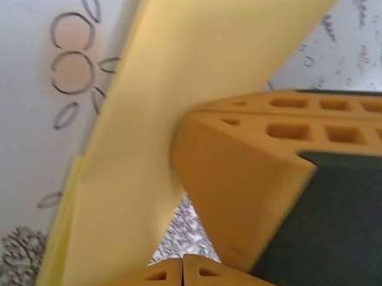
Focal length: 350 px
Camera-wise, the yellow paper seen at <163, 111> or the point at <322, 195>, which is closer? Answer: The point at <322, 195>
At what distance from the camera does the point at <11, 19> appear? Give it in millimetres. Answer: ~59 mm
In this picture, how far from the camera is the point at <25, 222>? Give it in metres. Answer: ~0.073 m
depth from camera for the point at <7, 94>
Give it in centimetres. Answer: ~6.2 cm
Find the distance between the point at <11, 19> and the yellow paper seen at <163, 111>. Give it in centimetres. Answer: ~4.1 cm
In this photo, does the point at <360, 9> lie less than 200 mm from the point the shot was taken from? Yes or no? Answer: Yes
